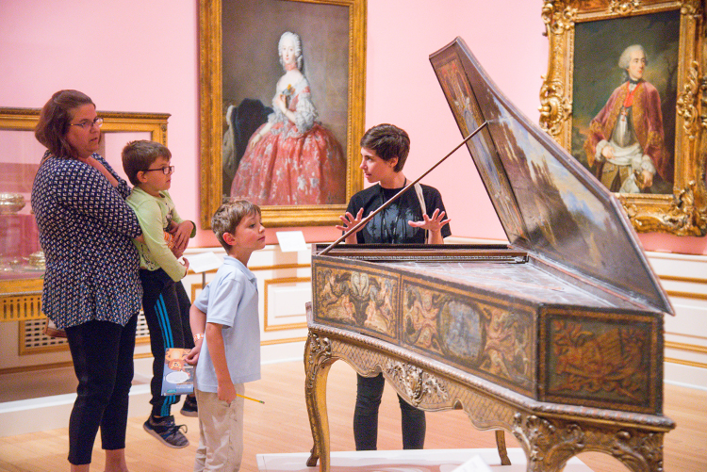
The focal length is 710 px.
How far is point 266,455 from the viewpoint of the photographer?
3617mm

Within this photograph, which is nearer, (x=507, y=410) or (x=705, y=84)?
(x=507, y=410)

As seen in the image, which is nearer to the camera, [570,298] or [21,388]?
[570,298]

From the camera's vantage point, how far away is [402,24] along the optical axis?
6.92 metres

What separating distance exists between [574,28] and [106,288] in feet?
15.1

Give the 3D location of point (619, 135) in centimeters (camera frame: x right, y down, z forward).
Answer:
(218, -83, 579)

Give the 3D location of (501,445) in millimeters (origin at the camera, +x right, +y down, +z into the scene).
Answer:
(734, 1041, 3521)

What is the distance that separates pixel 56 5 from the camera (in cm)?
523

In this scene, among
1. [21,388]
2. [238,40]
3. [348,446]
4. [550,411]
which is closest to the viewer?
[550,411]

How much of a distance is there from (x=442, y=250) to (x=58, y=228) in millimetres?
1635

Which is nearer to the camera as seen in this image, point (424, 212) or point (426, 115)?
point (424, 212)

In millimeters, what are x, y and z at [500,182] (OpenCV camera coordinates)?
(643, -236, 3104)

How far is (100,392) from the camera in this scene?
3.05m

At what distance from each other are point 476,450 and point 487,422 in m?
1.82

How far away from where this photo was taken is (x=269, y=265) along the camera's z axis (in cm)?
629

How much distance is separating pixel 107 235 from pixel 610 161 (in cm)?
427

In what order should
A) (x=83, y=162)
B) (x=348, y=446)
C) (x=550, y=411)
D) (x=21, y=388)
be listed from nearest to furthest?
(x=550, y=411), (x=83, y=162), (x=348, y=446), (x=21, y=388)

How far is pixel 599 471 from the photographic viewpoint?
12.2 ft

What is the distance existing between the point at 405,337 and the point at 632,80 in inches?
166

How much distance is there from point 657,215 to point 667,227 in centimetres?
13

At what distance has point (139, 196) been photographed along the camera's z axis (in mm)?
3586

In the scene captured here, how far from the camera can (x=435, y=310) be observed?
2.21 metres

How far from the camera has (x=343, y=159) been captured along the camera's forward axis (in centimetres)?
675
